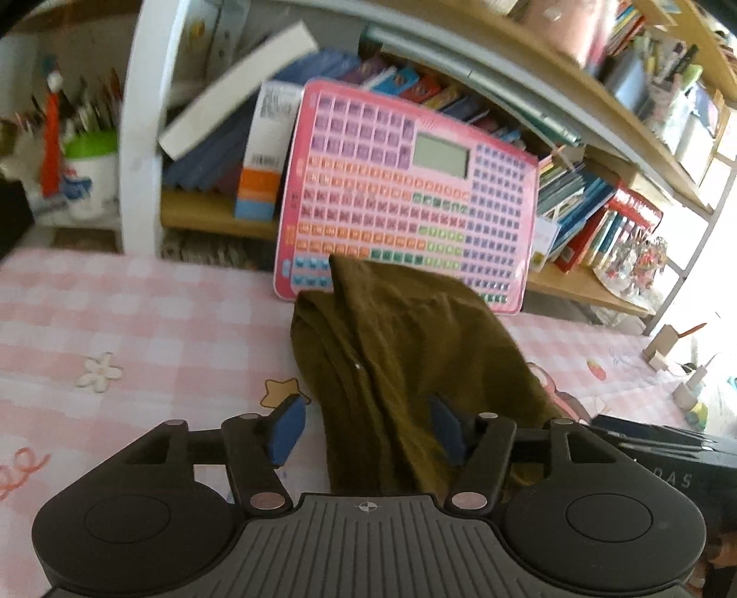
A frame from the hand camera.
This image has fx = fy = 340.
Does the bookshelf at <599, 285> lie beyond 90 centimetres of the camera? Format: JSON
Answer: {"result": false}
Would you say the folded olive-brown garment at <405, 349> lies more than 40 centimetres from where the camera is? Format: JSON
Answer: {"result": false}
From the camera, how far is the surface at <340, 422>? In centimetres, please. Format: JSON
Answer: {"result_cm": 17.2}
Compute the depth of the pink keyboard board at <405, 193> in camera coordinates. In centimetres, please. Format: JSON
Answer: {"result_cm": 32.3}
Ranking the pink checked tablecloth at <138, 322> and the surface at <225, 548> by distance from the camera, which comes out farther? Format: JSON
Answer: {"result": "pink checked tablecloth at <138, 322>"}
